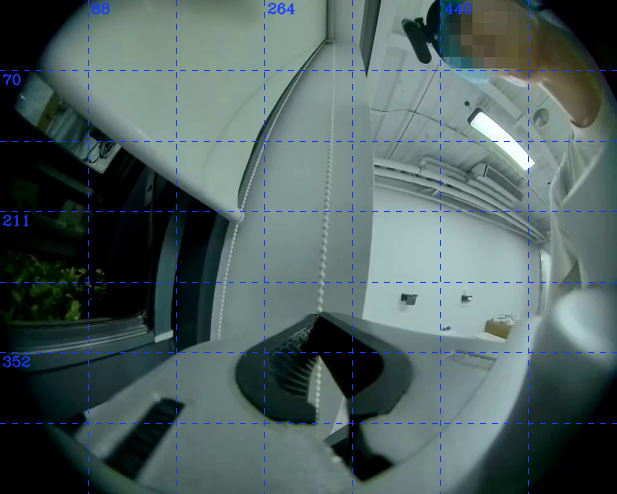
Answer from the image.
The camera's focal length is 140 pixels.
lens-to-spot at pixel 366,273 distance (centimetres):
20.0
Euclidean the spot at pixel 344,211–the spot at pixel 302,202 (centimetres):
6.9
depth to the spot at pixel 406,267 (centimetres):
158.6
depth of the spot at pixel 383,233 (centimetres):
167.0
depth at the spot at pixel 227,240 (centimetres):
21.5
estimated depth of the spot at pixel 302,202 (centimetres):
22.6
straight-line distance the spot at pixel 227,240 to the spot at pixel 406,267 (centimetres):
190.6
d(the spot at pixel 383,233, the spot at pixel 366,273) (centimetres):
168.3
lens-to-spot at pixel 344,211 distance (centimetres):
21.9
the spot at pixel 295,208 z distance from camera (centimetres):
22.4
